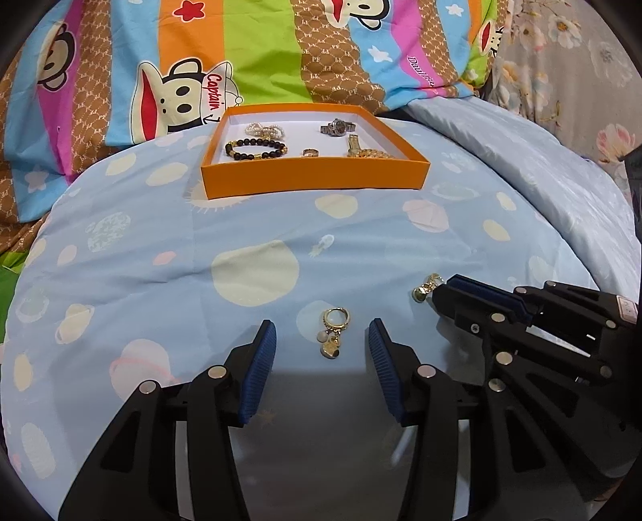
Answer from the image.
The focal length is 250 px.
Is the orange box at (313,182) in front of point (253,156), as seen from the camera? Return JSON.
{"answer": true}
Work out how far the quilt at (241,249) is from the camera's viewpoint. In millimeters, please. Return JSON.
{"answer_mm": 158}
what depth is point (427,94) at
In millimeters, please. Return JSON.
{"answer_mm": 445}
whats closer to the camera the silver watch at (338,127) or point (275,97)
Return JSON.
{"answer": "silver watch at (338,127)"}
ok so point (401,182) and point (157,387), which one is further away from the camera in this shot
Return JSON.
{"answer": "point (401,182)"}
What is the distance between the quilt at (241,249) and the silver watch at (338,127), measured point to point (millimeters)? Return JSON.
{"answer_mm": 235}
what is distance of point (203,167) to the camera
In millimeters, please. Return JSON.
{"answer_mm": 168}
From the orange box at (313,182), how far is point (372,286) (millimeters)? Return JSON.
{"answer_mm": 105}
